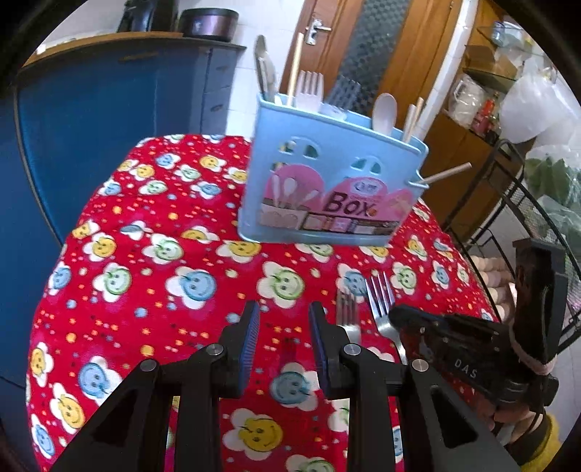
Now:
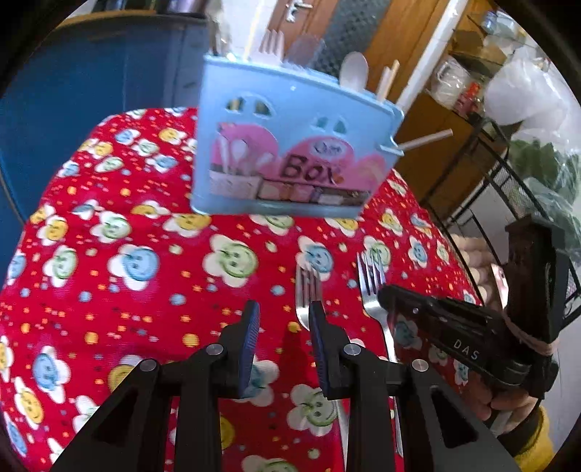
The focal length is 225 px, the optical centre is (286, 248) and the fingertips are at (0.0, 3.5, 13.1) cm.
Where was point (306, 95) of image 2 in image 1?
[348, 140]
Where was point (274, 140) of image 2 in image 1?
[320, 179]
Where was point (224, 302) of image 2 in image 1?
[275, 321]
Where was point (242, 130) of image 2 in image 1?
[292, 169]
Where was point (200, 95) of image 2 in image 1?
[255, 136]
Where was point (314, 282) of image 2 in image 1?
[352, 304]
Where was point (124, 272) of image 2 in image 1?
[181, 292]
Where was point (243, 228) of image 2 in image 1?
[291, 256]
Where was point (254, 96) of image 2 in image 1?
[303, 139]
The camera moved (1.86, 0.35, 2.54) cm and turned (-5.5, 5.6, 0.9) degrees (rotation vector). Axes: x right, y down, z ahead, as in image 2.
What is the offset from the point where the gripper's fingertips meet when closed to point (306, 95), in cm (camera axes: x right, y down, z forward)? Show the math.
Same point in image 1: (348, 140)
Lens distortion: too large to triangulate
Depth by eye ≈ 12.4 cm
Right of the camera ≈ 1.4 cm
Down from the camera ≈ -10.2 cm
Offset = (right, down, depth) − fingertips = (1.4, -10.2, 12.4) − (0.0, 3.5, 13.1) = (1.4, -13.7, -0.7) cm
Is that point where the fingertips would close? no
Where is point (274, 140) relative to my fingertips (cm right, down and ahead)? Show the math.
Same point in image 1: (320, 179)
Lens distortion: too large to triangulate
Depth by eye ≈ 15.0 cm
Right of the camera ≈ -0.8 cm
Down from the camera ≈ -7.9 cm
Offset = (right, down, depth) − fingertips = (-0.8, -7.9, 15.0) − (0.0, 3.5, 13.1) = (-0.8, -11.4, 1.9) cm
Is that point where the fingertips would close? no
